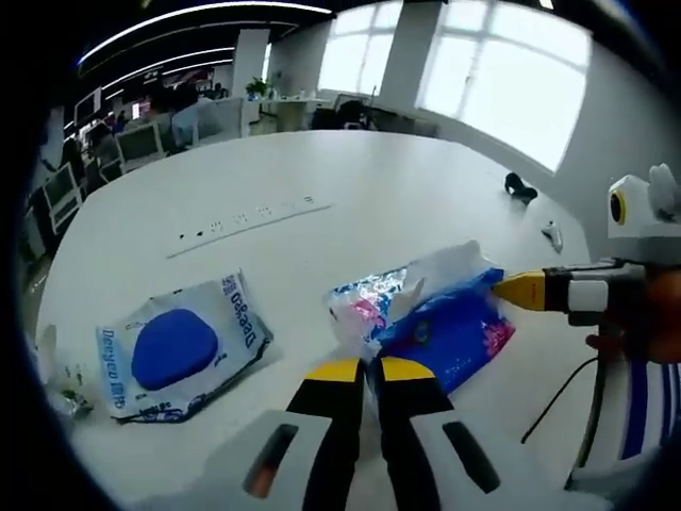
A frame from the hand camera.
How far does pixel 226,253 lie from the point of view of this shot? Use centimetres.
25.9 centimetres.
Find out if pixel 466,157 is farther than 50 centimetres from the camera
Yes.
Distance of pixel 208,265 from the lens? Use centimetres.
23.9 centimetres.
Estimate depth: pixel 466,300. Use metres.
0.142 metres.
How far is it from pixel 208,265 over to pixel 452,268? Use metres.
0.275 metres.
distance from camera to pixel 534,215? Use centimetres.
65.1 centimetres.
